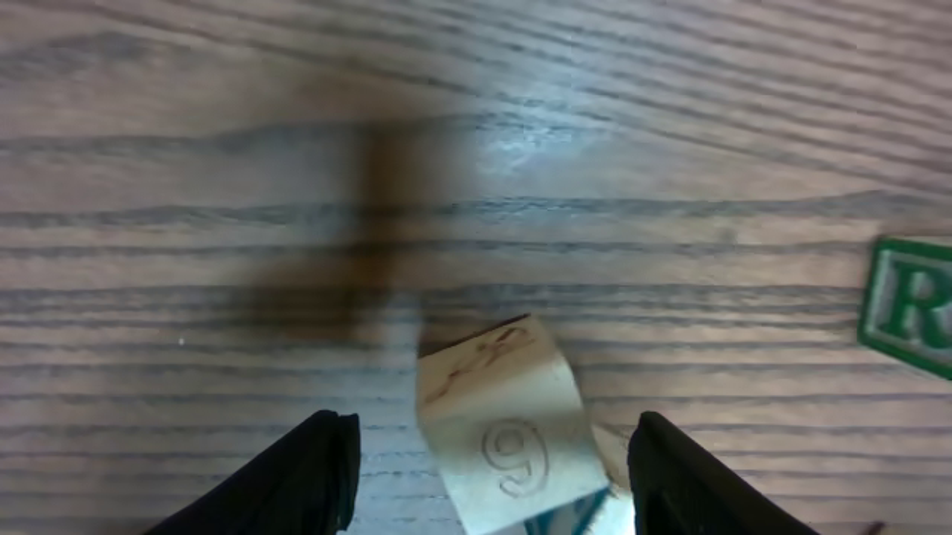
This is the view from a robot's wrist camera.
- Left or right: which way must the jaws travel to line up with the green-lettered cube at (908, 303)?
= right
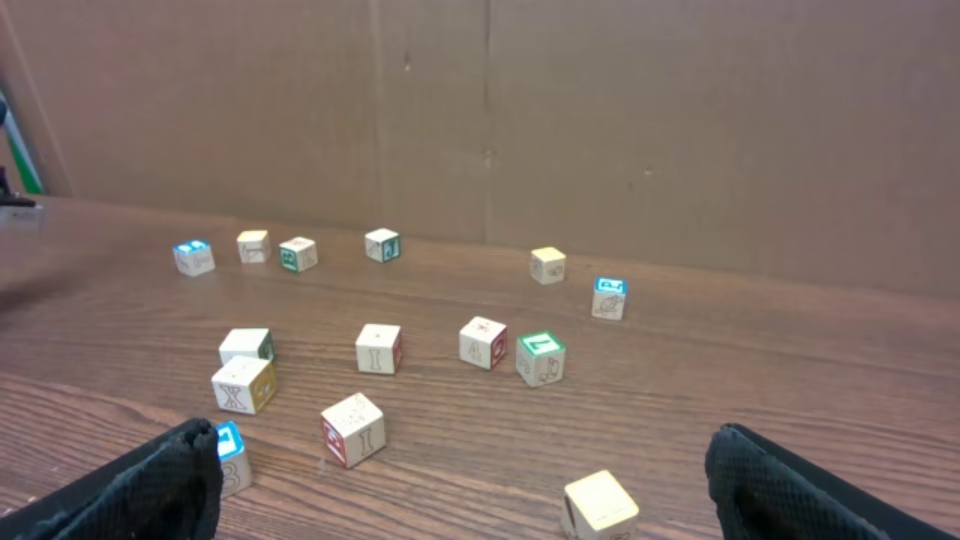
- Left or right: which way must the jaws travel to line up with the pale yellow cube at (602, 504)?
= right
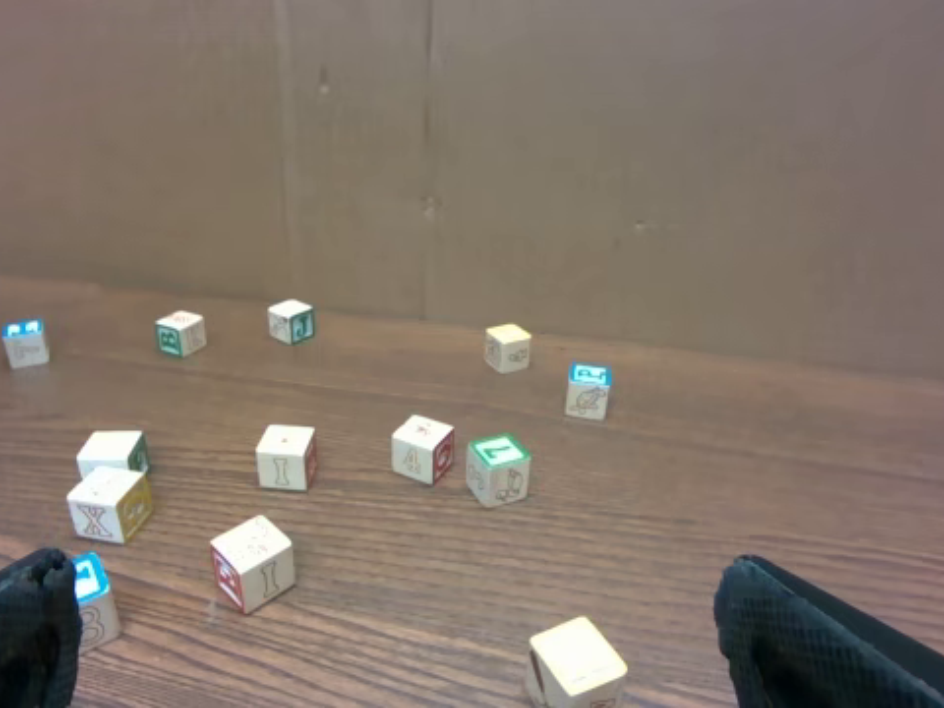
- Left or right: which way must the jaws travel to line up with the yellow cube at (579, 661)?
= right
